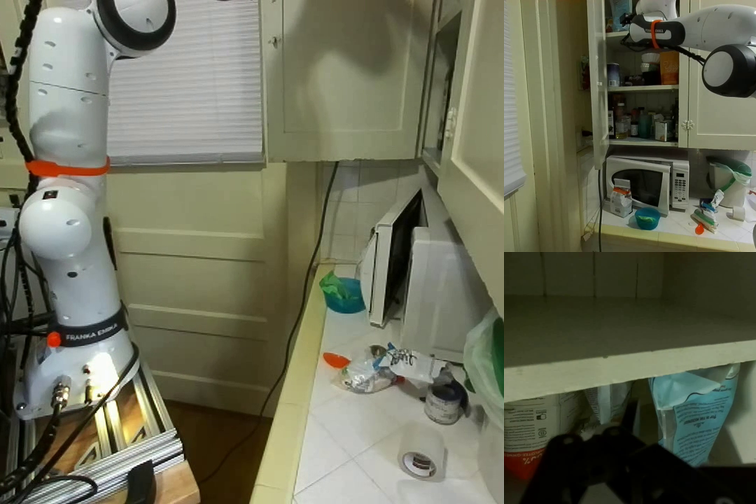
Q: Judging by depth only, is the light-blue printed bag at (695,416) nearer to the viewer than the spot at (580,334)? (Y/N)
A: N
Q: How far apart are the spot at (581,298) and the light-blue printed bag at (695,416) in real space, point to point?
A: 28 centimetres
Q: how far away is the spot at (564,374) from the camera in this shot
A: 16 centimetres
